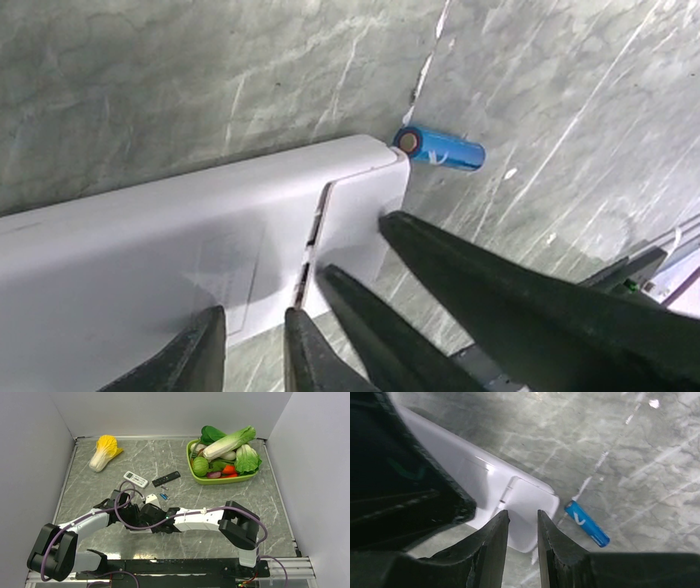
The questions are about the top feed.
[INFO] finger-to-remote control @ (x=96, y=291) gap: 4.4 centimetres
